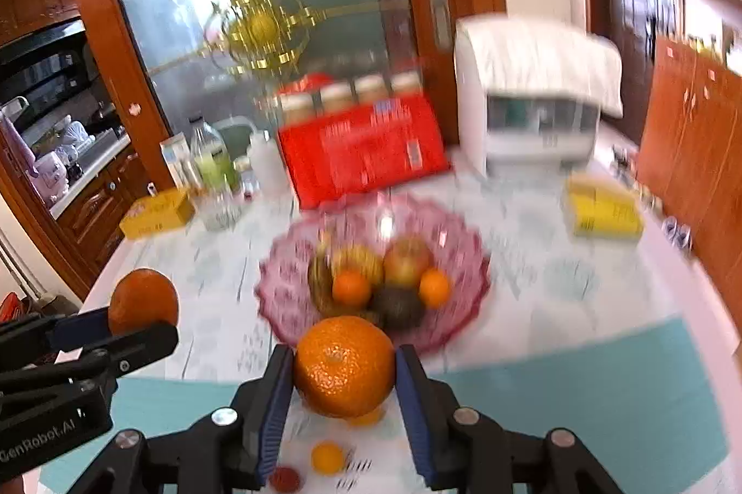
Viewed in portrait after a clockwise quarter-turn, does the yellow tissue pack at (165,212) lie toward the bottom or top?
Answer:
top
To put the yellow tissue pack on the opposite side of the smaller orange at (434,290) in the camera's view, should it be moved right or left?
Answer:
right
